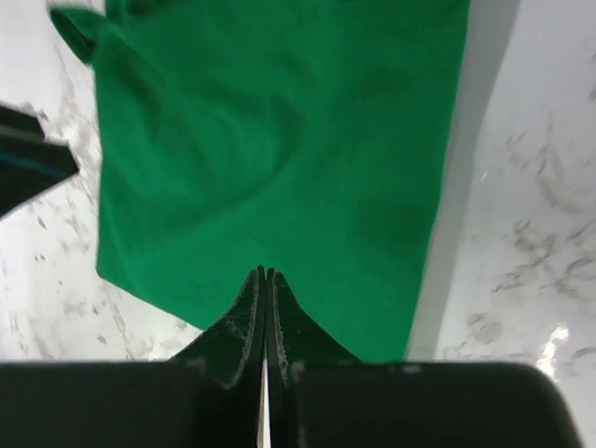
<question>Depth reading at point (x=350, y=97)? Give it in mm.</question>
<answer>163</answer>
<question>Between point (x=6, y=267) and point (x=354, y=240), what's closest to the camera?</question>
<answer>point (x=354, y=240)</answer>
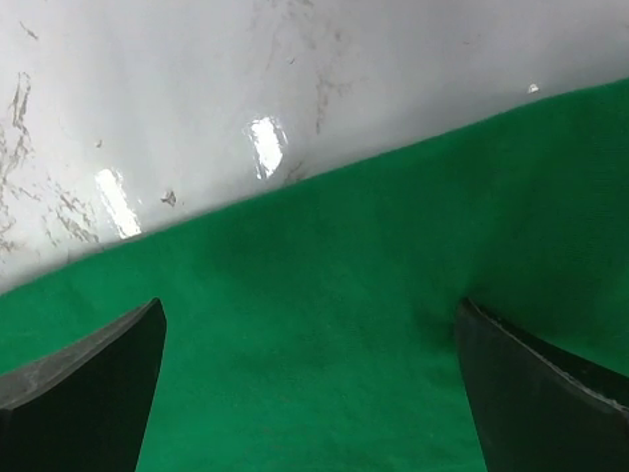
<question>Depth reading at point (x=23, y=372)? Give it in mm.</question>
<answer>95</answer>
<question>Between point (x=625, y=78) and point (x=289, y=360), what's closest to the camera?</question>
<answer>point (x=625, y=78)</answer>
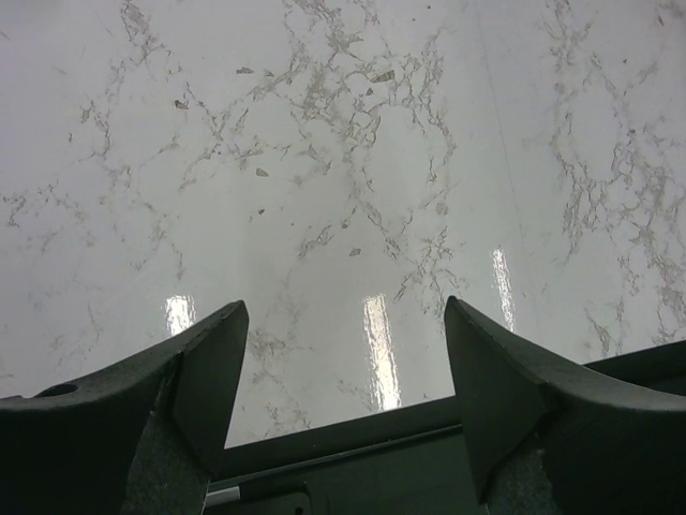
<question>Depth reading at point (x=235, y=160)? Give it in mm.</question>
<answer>352</answer>
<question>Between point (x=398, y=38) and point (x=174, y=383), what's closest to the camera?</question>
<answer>point (x=174, y=383)</answer>
